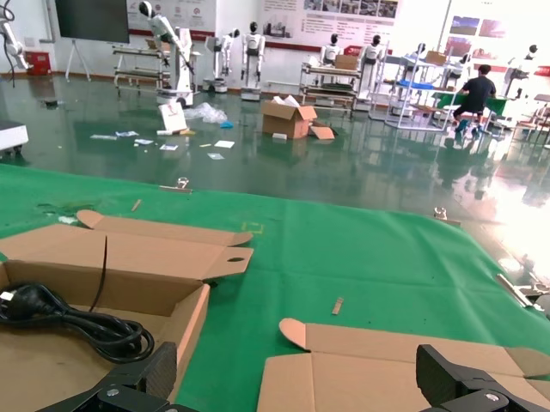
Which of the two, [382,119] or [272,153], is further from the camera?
[382,119]

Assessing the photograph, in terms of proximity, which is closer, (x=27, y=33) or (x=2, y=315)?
(x=2, y=315)

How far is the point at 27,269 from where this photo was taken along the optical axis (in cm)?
38.3

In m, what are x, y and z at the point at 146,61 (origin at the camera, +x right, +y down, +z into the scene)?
(-2.206, -2.490, 5.656)

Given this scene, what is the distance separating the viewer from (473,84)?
5.12 metres

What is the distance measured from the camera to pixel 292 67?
6056 millimetres

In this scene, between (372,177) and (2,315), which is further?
(372,177)

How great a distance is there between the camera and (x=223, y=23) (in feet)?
19.46

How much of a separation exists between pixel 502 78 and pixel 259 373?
21.348 ft

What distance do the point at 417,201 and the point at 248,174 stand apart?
1491 millimetres

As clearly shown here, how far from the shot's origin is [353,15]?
222.91 inches

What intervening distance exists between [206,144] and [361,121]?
9.909ft

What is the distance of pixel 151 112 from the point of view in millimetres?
4550

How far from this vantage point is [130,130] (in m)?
3.75

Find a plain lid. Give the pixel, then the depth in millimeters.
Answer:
(386, 369), 348 millimeters

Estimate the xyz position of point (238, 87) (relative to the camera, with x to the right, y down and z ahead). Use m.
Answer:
(-0.708, -2.222, 6.202)

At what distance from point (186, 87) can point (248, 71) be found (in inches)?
56.04

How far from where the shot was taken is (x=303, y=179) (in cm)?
304.5
